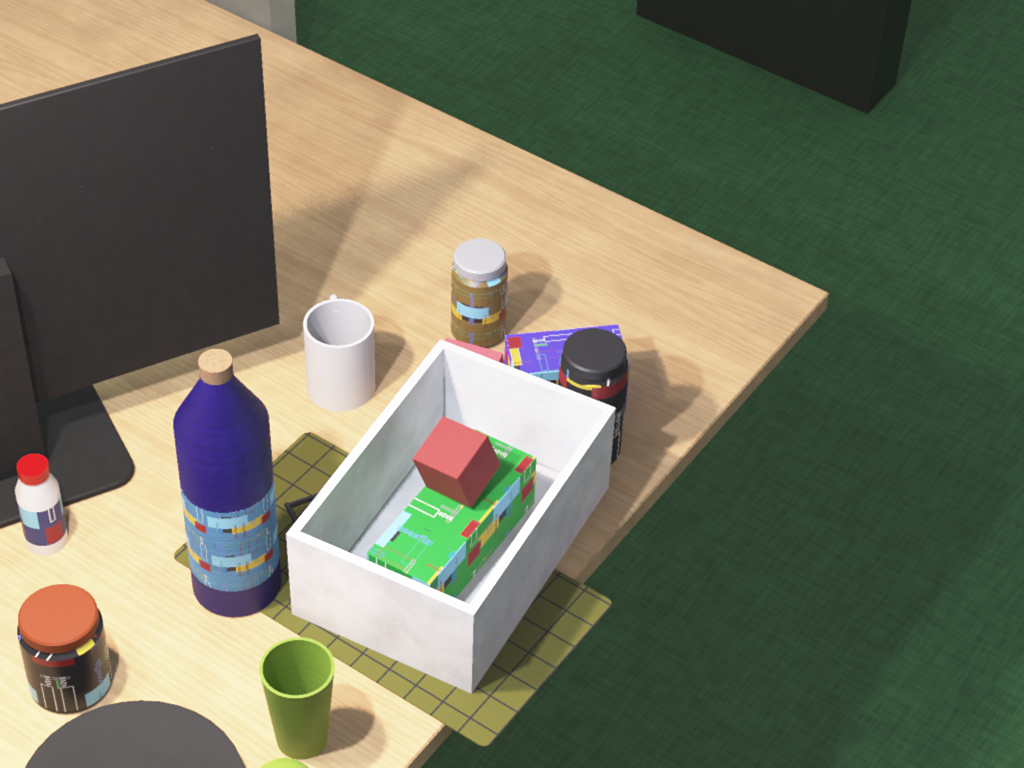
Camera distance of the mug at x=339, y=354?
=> I'd estimate 227 cm.
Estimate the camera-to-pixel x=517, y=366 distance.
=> Looks like 228 cm.
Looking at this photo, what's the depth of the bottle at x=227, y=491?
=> 200 cm or so.
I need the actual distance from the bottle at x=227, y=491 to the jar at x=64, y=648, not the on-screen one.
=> Around 20 cm, point to point.
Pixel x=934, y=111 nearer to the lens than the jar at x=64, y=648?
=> No.
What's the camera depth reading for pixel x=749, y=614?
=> Its depth is about 311 cm.
